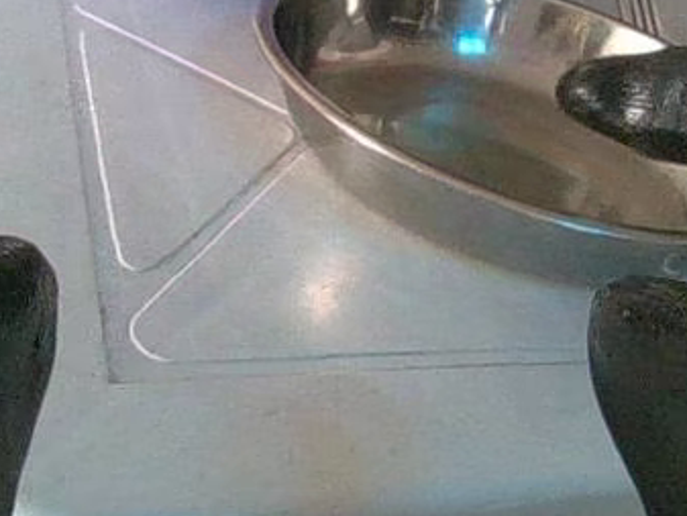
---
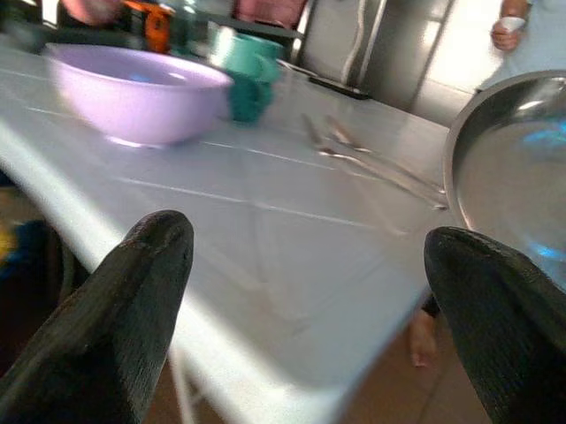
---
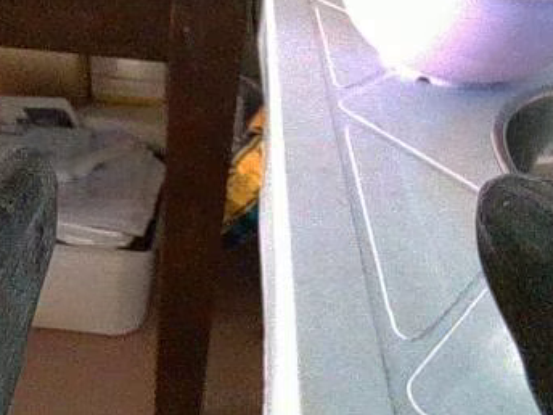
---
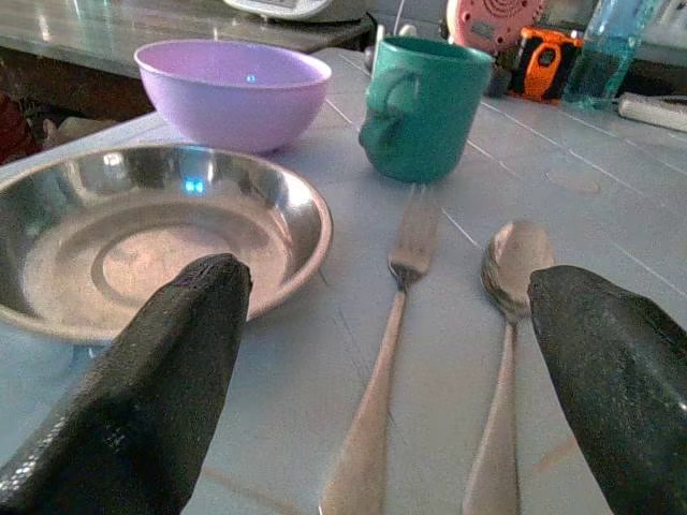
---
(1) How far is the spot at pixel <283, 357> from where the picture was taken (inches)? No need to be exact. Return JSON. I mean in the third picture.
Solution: {"value_in": 8}
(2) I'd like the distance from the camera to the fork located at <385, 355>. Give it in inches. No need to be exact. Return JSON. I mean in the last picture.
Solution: {"value_in": 8}
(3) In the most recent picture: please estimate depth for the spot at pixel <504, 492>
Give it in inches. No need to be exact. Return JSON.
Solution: {"value_in": 6}
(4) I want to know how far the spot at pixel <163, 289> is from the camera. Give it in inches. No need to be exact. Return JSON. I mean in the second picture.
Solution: {"value_in": 3}
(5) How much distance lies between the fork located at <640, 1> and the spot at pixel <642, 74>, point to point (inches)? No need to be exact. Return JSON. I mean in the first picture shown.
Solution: {"value_in": 9}
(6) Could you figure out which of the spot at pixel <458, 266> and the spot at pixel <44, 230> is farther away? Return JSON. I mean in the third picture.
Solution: {"value": "spot at pixel <458, 266>"}
